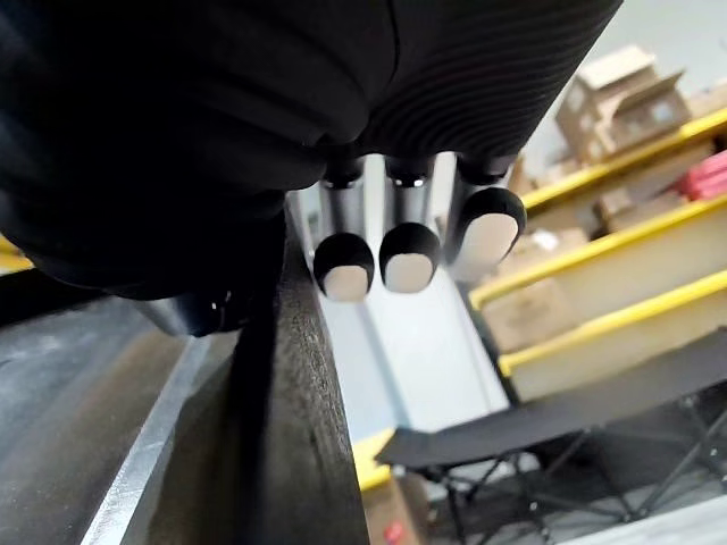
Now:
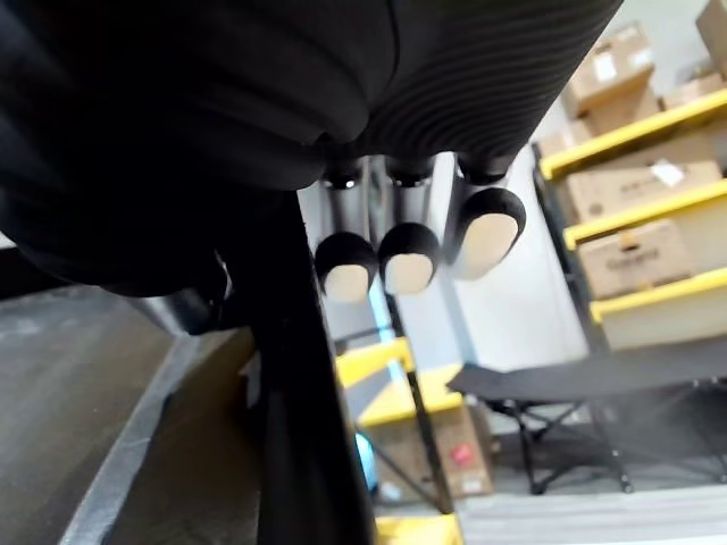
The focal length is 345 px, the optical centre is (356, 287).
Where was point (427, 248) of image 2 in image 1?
on the gripper
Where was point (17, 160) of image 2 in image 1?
on the gripper
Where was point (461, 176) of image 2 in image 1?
on the gripper
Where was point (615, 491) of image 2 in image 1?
out of view
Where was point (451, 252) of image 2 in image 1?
on the gripper
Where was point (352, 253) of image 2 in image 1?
on the gripper
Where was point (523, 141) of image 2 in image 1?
on the gripper
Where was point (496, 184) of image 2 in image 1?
on the gripper
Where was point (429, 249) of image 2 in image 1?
on the gripper
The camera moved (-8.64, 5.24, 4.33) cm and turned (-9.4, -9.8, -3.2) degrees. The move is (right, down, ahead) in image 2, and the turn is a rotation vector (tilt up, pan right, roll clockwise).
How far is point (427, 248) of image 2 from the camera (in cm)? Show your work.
Match in image 1: it moves with the camera, so can't triangulate
Depth: about 11.9 cm
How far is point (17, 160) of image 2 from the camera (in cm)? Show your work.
Match in image 1: it moves with the camera, so can't triangulate
Depth: about 4.6 cm
